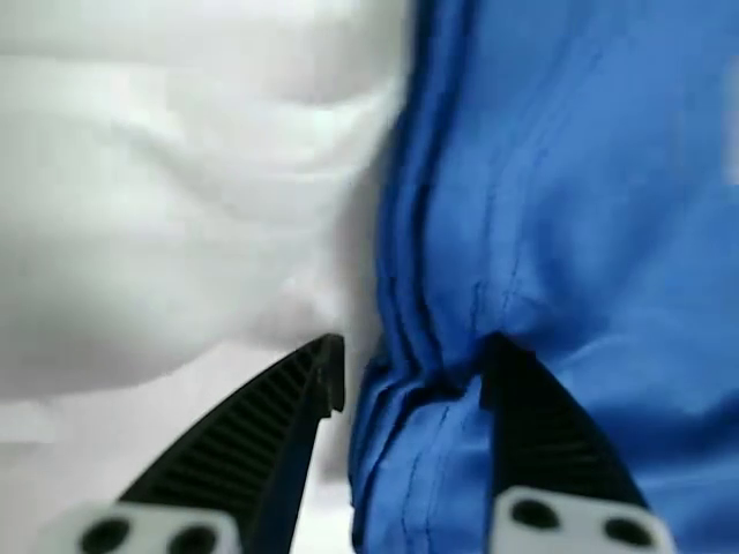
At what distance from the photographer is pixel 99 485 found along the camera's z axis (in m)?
0.155

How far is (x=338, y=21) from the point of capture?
0.095m

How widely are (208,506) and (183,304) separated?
52mm

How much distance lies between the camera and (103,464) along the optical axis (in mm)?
150

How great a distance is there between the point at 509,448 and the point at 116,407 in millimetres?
103

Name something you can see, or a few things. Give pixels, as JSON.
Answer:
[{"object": "blue shirt", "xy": [577, 231]}]

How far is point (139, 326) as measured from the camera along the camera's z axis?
0.123 meters

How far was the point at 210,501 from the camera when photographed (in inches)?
3.23

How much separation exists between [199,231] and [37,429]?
78 mm

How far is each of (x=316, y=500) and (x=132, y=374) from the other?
7.4 cm

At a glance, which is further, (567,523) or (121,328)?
(121,328)

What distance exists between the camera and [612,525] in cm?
7.5

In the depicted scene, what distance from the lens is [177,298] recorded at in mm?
119

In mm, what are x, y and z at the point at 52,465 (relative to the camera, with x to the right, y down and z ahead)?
(-90, 54, 149)

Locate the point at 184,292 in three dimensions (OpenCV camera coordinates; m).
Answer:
(-0.042, 0.003, 0.119)

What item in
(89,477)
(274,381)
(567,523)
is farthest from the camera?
(89,477)

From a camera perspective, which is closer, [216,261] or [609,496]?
[609,496]

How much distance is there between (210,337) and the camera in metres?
0.127
